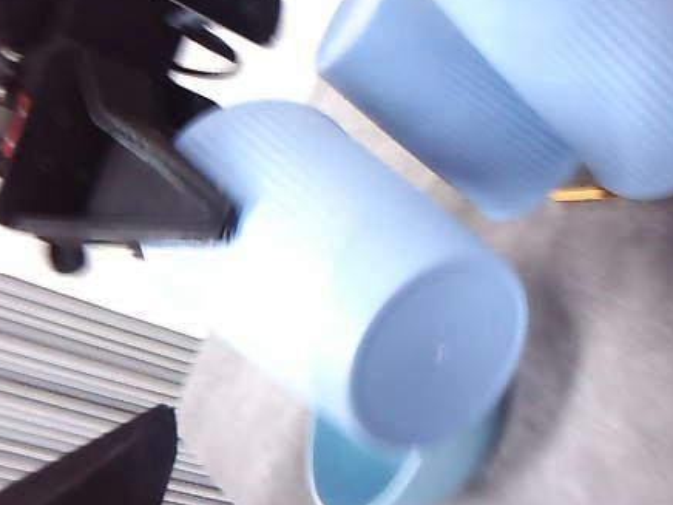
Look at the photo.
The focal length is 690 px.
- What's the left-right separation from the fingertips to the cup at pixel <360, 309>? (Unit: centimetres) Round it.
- left 2 centimetres
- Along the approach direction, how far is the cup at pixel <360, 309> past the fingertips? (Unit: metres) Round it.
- 0.07 metres
